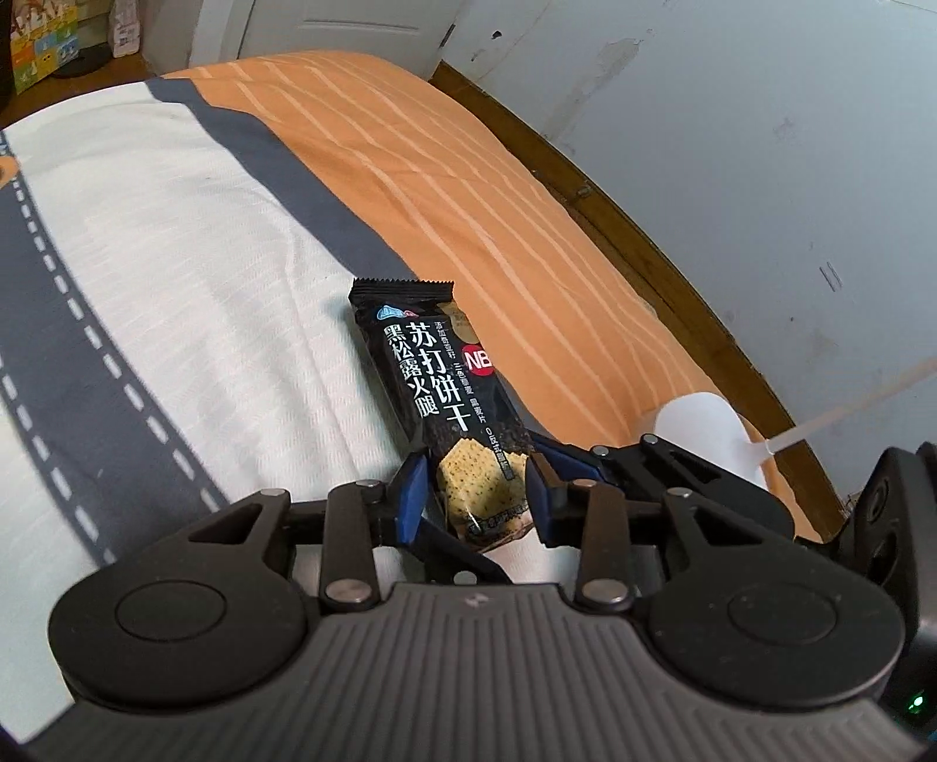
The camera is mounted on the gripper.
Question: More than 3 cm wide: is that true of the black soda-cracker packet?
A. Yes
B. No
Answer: A

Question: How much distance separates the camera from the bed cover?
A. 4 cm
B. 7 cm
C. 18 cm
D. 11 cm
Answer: C

